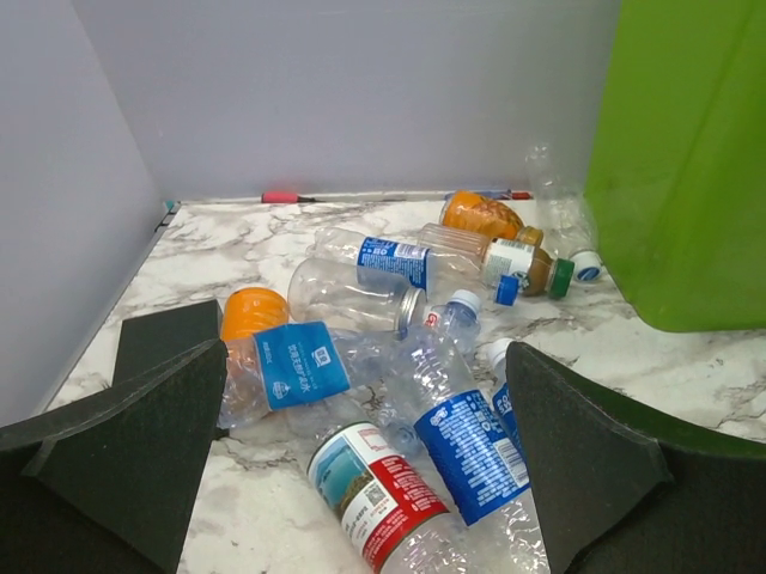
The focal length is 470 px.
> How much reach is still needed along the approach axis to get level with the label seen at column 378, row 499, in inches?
0.4 inches
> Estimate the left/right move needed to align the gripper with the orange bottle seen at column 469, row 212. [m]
0.104 metres to the right
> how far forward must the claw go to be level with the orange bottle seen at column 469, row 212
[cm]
34.2 centimetres
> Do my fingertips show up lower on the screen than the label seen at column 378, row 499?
no
